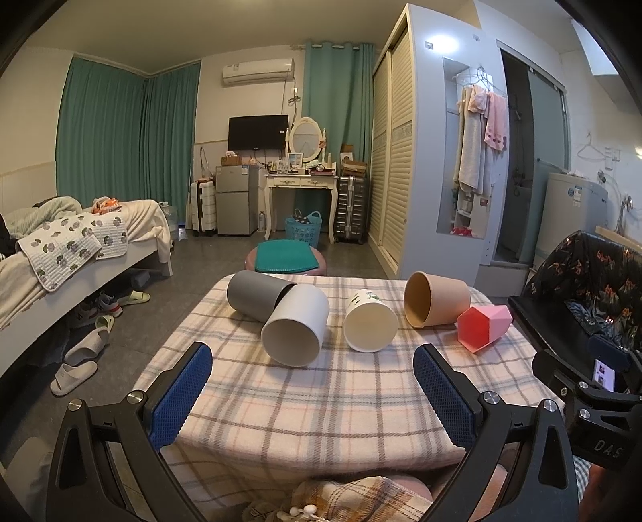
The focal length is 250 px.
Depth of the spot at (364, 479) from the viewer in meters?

0.15

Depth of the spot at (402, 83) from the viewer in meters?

1.32

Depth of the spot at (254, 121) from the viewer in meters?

2.48

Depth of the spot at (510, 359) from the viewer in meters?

0.27

